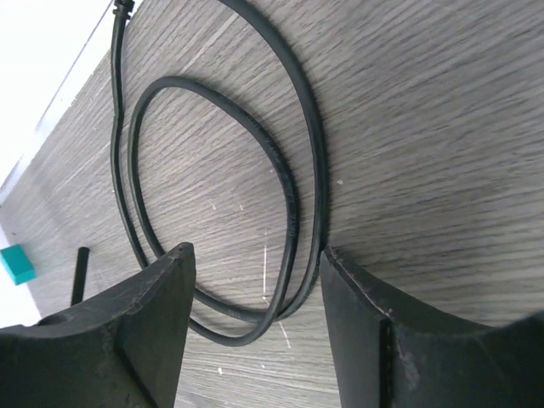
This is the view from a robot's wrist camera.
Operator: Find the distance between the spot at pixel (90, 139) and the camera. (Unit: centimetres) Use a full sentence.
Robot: The estimated depth of the spot at pixel (90, 139) from the camera is 26.0 centimetres.
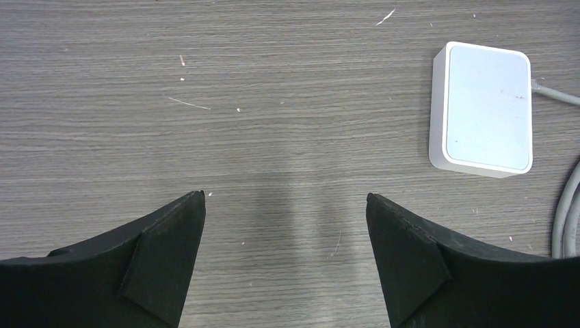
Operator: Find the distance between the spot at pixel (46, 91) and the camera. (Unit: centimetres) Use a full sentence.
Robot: The estimated depth of the spot at pixel (46, 91) from the camera is 24.4 centimetres.
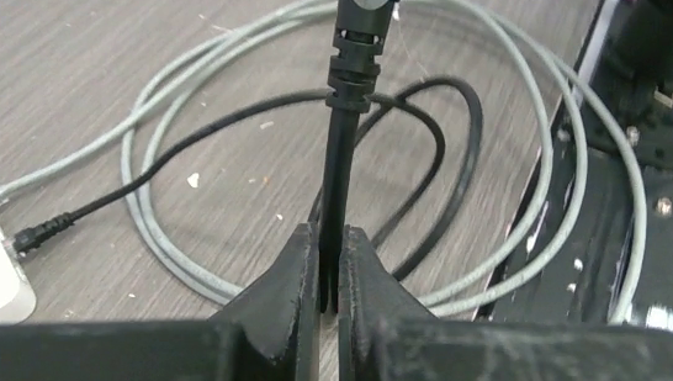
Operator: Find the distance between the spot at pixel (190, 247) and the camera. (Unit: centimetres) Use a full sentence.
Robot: The estimated depth of the spot at pixel (190, 247) from the camera is 31.4 centimetres.
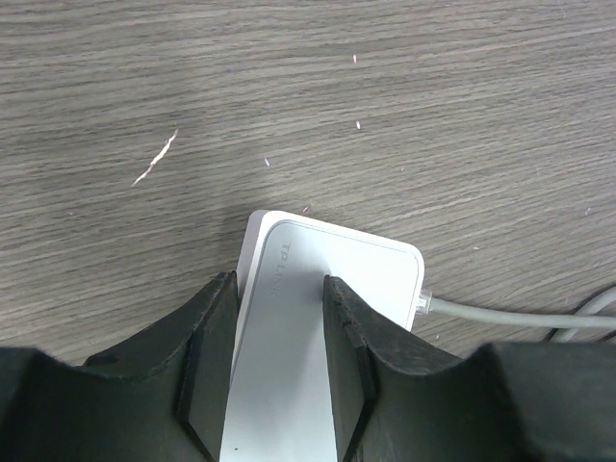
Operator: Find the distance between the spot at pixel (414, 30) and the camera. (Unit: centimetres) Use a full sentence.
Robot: The estimated depth of the spot at pixel (414, 30) from the camera is 18.2 centimetres.
